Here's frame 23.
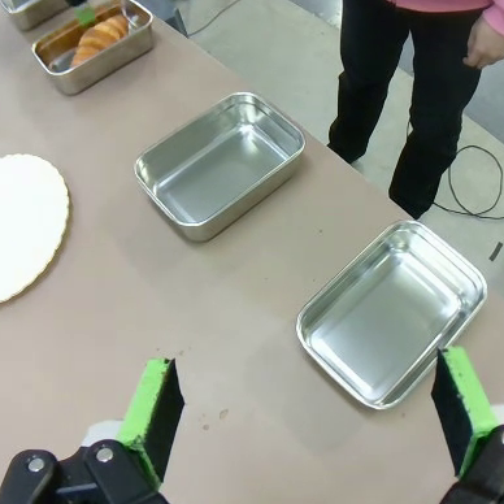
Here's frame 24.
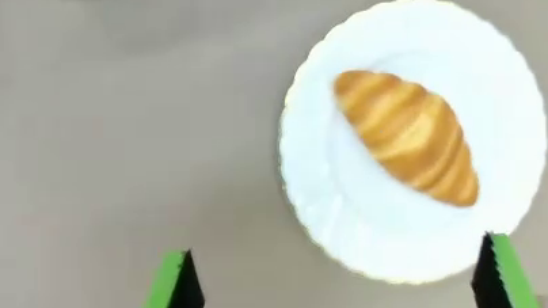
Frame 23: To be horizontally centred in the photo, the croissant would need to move right.
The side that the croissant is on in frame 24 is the right.
